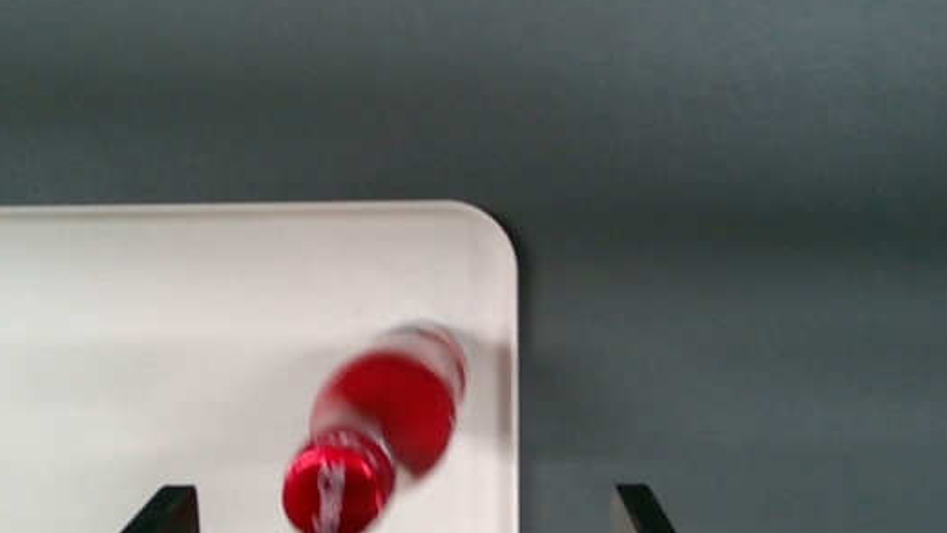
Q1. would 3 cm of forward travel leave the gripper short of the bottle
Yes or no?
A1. Yes

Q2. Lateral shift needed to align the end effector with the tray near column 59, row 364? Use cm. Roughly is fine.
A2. left: 19

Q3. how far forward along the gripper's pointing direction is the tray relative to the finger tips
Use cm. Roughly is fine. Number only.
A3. 21

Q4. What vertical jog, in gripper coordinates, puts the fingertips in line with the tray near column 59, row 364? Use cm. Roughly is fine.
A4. down: 3

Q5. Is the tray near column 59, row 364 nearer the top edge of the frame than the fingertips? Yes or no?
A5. Yes

